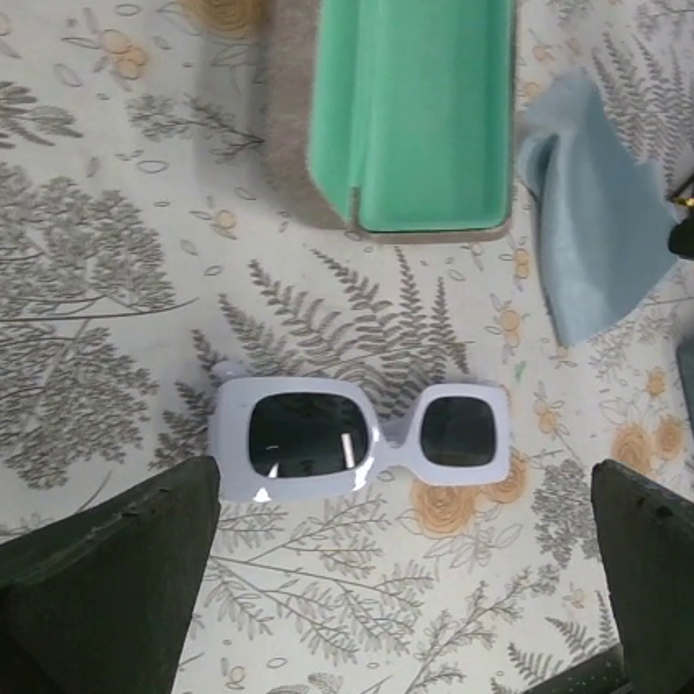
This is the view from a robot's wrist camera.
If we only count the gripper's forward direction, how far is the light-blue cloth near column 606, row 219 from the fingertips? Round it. 0.24 m.
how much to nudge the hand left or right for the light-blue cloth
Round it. 0.12 m to the right.
